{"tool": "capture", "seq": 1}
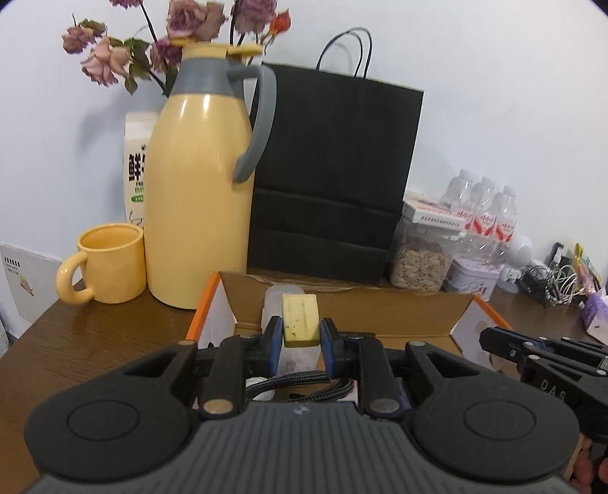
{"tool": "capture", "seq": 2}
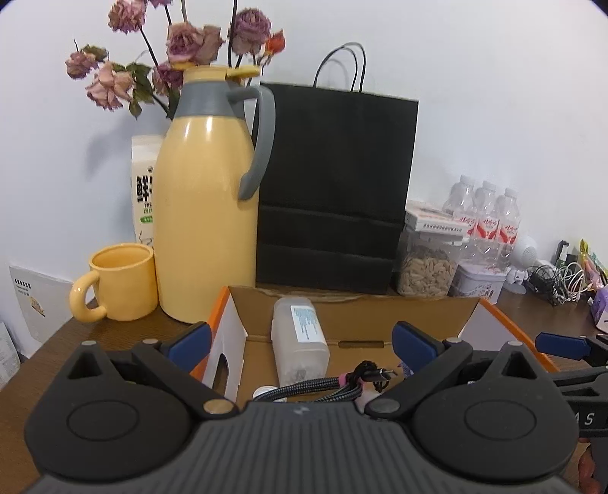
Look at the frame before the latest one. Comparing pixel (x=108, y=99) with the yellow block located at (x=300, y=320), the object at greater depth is pixel (x=108, y=99).
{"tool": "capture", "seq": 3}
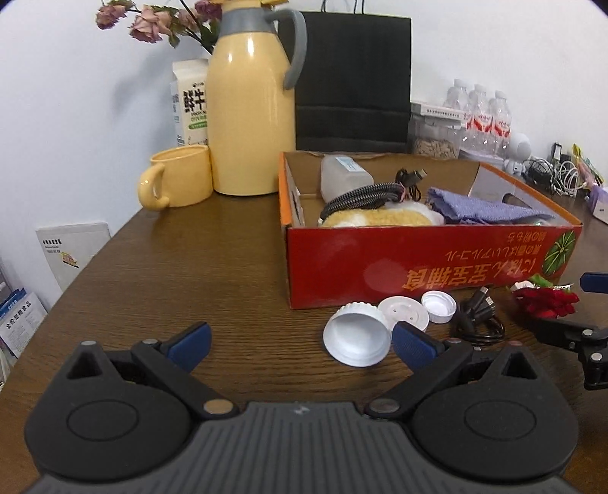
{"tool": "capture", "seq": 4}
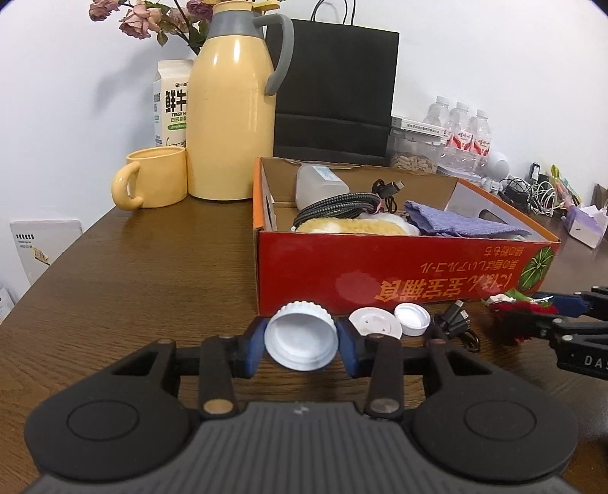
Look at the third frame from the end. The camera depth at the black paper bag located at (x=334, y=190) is 43.0 centimeters.
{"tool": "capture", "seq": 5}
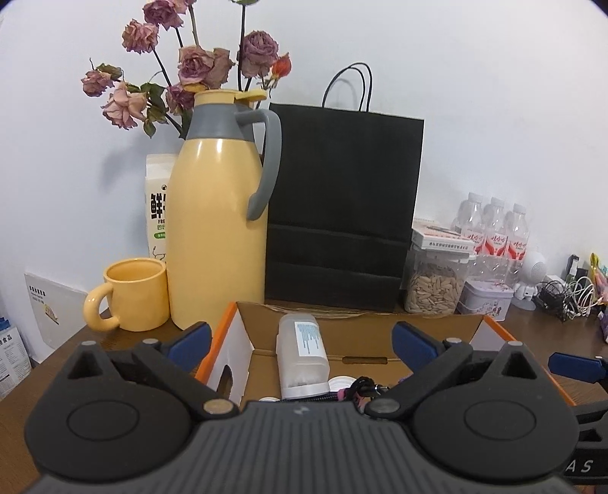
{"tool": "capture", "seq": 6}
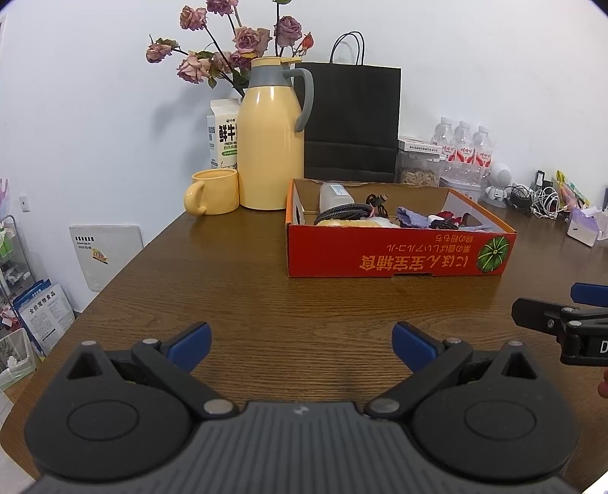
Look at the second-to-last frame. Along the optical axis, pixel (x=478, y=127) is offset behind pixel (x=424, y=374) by 40.0 centimeters.
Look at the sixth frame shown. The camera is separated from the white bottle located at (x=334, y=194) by 45.1 centimeters.
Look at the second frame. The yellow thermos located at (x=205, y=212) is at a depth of 29.4 centimeters.
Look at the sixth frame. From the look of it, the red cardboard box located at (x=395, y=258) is 33.4 centimeters from the camera.
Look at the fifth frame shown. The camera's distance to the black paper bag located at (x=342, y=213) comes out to 44.4 centimeters.
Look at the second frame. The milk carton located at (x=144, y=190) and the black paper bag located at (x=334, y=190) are 28.9 centimeters apart.
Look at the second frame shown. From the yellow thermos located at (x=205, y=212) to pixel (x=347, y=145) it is 24.0 centimeters.
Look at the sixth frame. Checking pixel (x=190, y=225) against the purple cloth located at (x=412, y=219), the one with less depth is the purple cloth located at (x=412, y=219).
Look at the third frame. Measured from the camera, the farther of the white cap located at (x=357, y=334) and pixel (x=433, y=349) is the white cap located at (x=357, y=334).
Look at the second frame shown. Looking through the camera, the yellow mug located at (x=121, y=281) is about 29.5 centimeters away.
